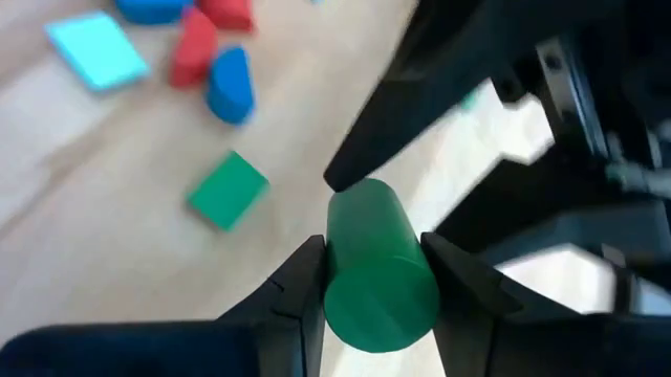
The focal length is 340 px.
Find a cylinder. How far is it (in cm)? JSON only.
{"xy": [383, 296], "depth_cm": 8.3}
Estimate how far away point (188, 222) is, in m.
0.194
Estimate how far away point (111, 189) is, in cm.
17.9
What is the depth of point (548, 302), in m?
0.065
